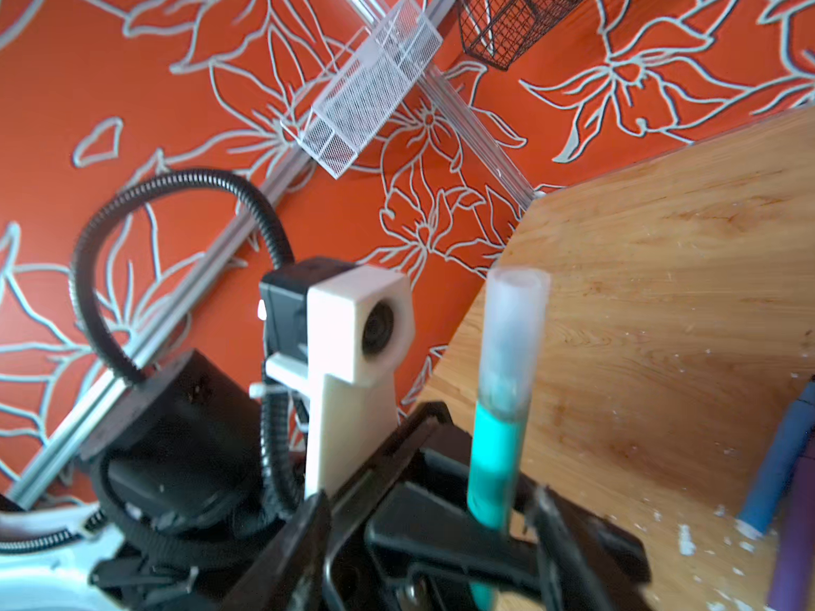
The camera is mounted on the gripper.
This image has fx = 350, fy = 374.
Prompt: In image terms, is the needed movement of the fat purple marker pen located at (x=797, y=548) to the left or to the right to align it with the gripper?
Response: left

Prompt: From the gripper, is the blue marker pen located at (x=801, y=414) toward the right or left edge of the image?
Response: right

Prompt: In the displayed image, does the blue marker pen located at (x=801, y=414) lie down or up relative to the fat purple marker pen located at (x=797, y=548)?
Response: up

